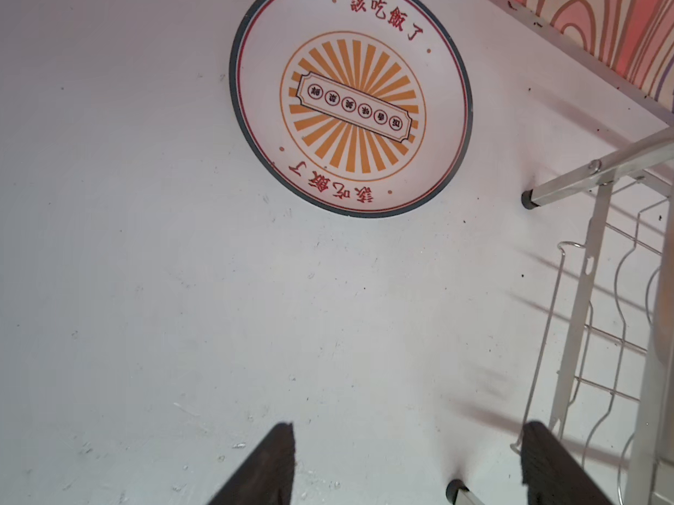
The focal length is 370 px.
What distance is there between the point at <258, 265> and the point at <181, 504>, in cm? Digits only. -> 14.0
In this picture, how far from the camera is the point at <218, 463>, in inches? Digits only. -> 9.9
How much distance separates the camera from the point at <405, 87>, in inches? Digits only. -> 11.3
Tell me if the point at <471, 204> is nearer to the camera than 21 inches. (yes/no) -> yes
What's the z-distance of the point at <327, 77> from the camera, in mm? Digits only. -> 279
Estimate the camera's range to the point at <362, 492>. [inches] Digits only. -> 10.3
